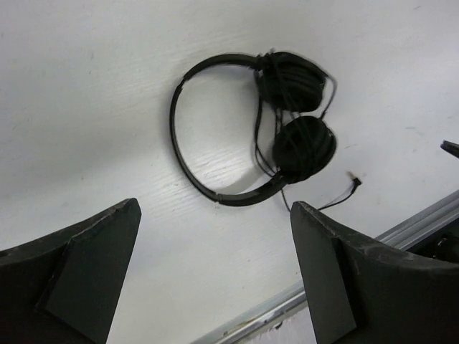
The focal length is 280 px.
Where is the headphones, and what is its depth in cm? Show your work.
Pixel: (290, 82)
Edges: (170, 129), (329, 129)
Span in the image = 329 - 170 = 159 px
Physical span ~ 16.7 cm
Distance = focal length * physical span / span in the image = 280 * 16.7 / 159 = 29.4 cm
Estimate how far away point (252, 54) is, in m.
0.310
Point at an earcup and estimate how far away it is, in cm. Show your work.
Pixel: (305, 143)
Edges: (276, 164), (330, 130)
Span in the image = sqrt((330 - 276)**2 + (164 - 130)**2) = 64 px
Physical span ~ 6.7 cm
Distance = focal length * physical span / span in the image = 280 * 6.7 / 64 = 29.3 cm
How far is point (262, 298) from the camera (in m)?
0.380
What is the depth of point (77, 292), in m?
0.090
